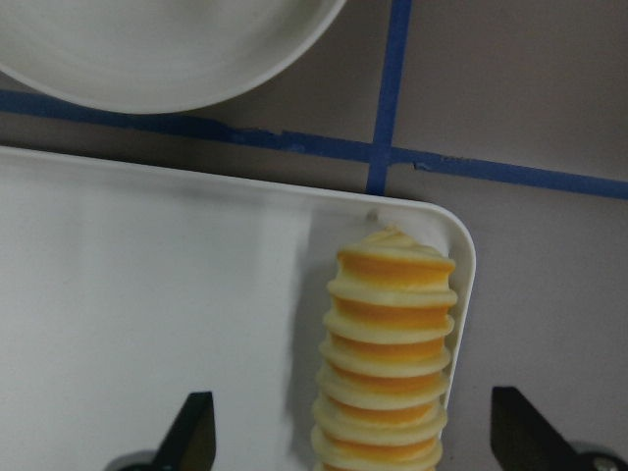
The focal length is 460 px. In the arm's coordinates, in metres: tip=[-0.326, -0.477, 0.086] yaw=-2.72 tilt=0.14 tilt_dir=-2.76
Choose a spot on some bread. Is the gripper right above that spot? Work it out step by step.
Bread: at (388, 364)
Spot straight below the gripper: (323, 340)
Offset right in the image ≈ 0.026 m
Offset up in the image ≈ -0.006 m
Image right, in the arm's axes = (cos(yaw), sin(yaw)) = (cos(-2.72), sin(-2.72)) = (-0.912, -0.409)
Image up, in the arm's axes = (-sin(yaw), cos(yaw)) = (0.409, -0.912)
Move = offset right × image right + offset up × image up = 0.026 × (-0.912, -0.409) + (-0.006) × (0.409, -0.912) = (-0.026, -0.005) m
New position = tip + move = (-0.326, -0.477) + (-0.026, -0.005) = (-0.352, -0.482) m
Distance to move = √((-0.026)² + (-0.005)²) = 0.026 m
Lined up (within 0.02 m)? 0.026 ≥ 0.02, so no
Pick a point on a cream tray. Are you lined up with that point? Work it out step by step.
Cream tray: at (148, 295)
Spot straight below the gripper: (323, 340)
Offset right in the image ≈ -0.085 m
Offset up in the image ≈ 0.021 m
Image right, in the arm's axes = (cos(yaw), sin(yaw)) = (cos(-2.72), sin(-2.72)) = (-0.912, -0.409)
Image up, in the arm's axes = (-sin(yaw), cos(yaw)) = (0.409, -0.912)
Move = offset right × image right + offset up × image up = -0.085 × (-0.912, -0.409) + 0.021 × (0.409, -0.912) = (0.086, 0.016) m
New position = tip + move = (-0.326, -0.477) + (0.086, 0.016) = (-0.240, -0.461) m
Distance to move = √(0.086² + 0.016²) = 0.087 m
Lined up (within 0.02 m)? 0.087 ≥ 0.02, so no
